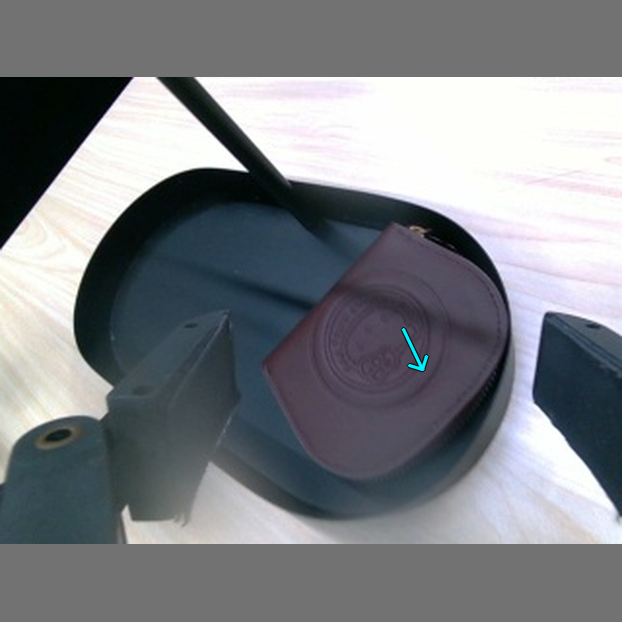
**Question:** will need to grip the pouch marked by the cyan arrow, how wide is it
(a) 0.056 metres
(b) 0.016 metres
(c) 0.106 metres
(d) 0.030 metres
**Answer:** (c) 0.106 metres

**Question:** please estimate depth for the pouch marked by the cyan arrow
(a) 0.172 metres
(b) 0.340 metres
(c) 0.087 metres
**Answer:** (a) 0.172 metres

